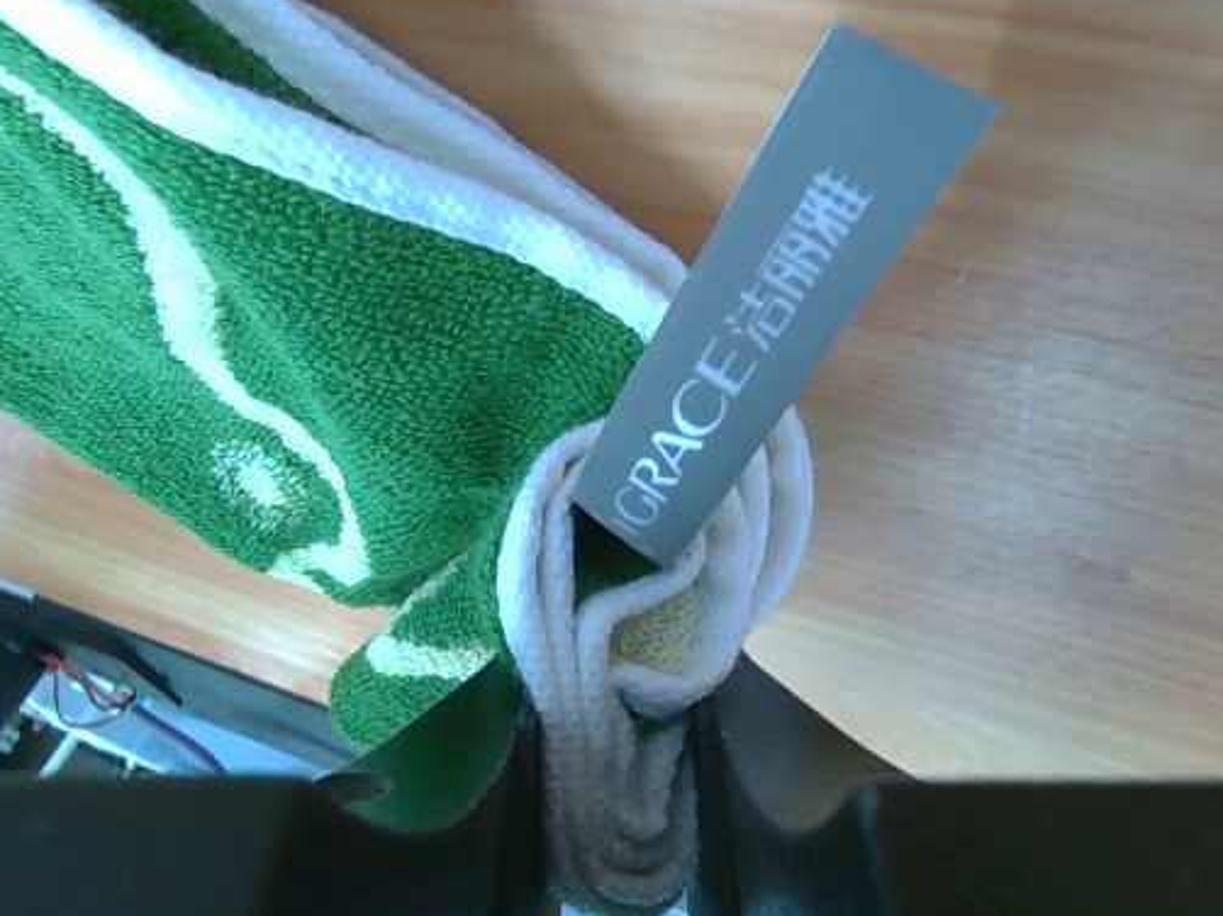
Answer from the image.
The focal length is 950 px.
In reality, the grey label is 14 mm wide.
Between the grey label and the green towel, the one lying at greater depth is the green towel.
